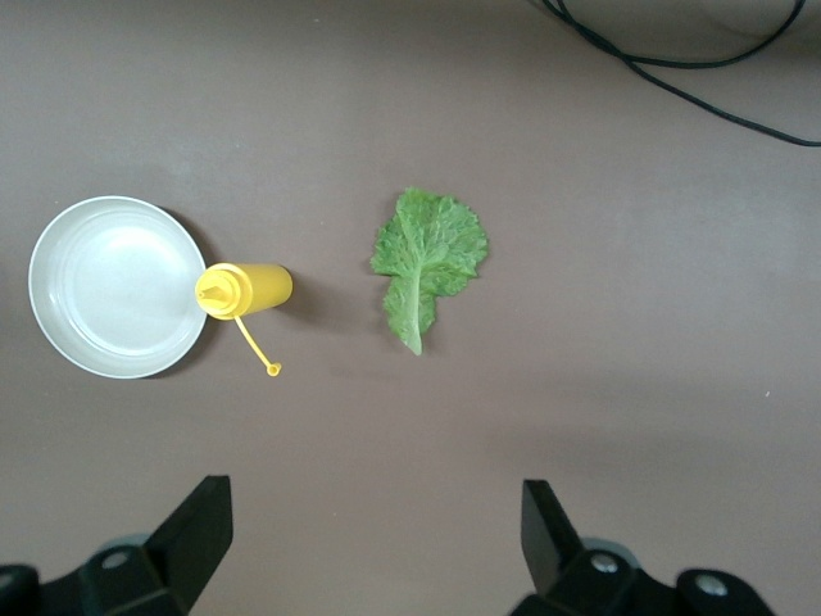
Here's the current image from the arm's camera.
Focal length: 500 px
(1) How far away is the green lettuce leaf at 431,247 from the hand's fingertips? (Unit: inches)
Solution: 15.3 in
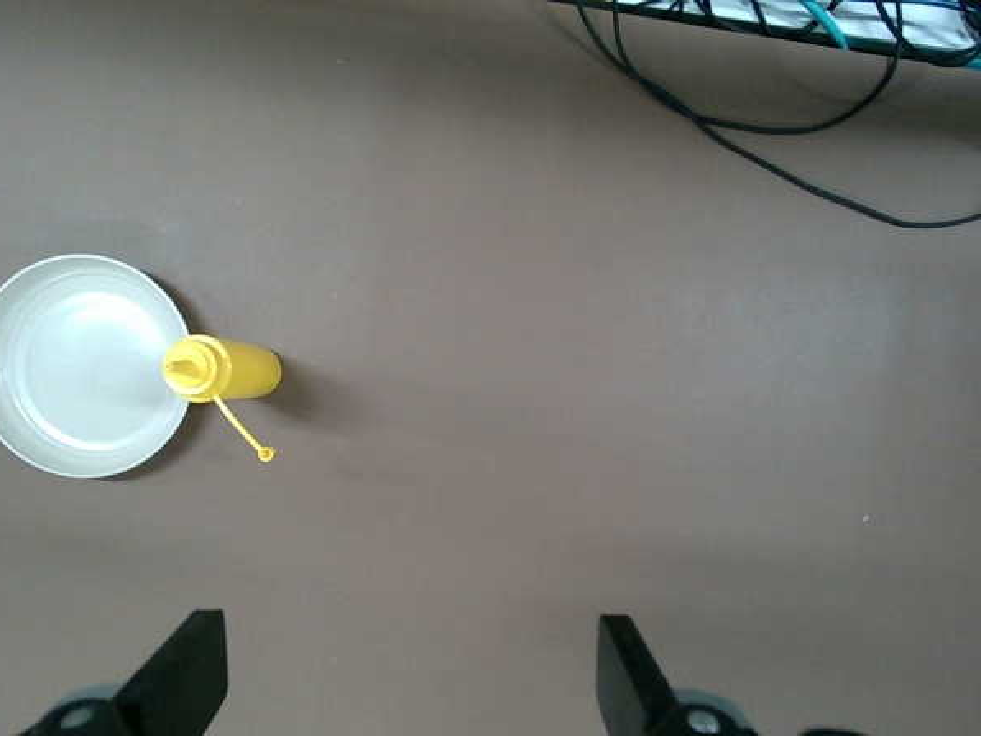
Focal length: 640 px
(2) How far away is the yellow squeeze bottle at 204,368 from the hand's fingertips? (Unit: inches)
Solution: 12.6 in
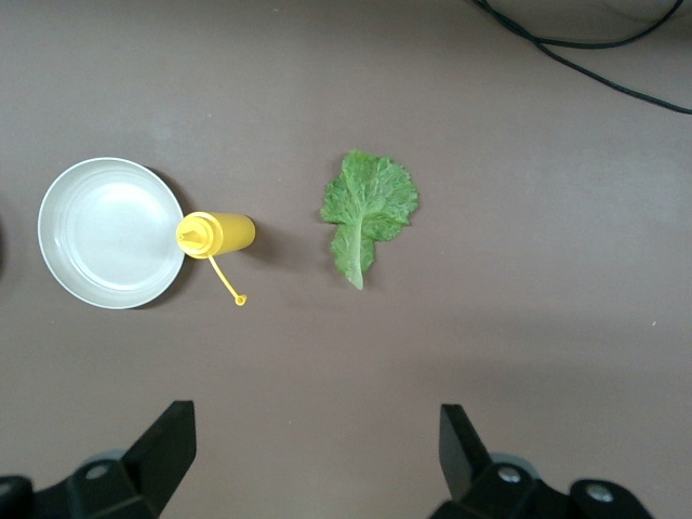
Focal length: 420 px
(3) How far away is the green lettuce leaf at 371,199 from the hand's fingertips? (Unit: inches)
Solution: 15.6 in
